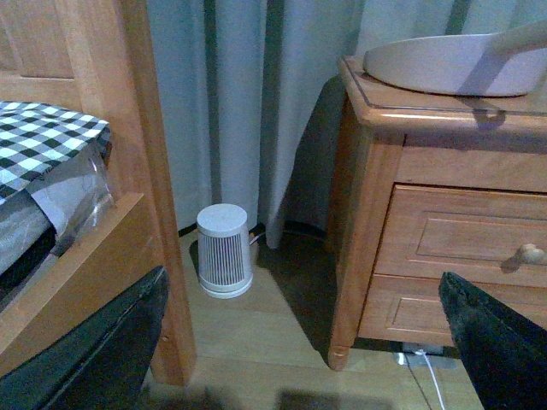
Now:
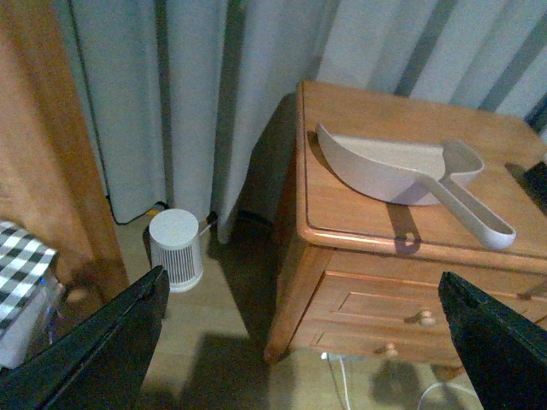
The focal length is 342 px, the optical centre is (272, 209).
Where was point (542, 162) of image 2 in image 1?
out of view
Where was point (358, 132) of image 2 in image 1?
hidden
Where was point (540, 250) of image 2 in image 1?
out of view
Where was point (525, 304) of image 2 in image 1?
out of view
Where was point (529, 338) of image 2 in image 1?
on the gripper
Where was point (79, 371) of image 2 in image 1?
on the gripper
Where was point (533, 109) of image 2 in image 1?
out of view
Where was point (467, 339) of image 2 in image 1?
on the gripper
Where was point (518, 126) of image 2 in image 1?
out of view
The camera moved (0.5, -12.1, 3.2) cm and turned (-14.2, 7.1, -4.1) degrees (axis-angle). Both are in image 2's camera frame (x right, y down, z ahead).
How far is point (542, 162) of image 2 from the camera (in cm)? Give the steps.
In image 1: out of view, so can't triangulate
Estimated depth ≈ 51.1 cm
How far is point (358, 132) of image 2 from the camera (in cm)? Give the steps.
In image 1: hidden, so can't triangulate
Estimated depth ≈ 57.3 cm
